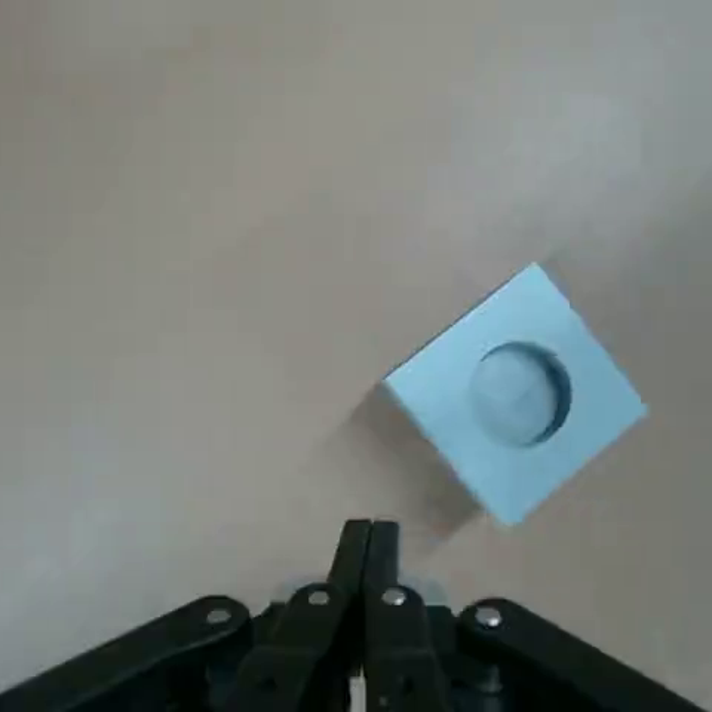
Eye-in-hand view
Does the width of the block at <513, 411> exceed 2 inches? Yes
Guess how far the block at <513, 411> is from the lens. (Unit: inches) I'd say 11.2 inches.
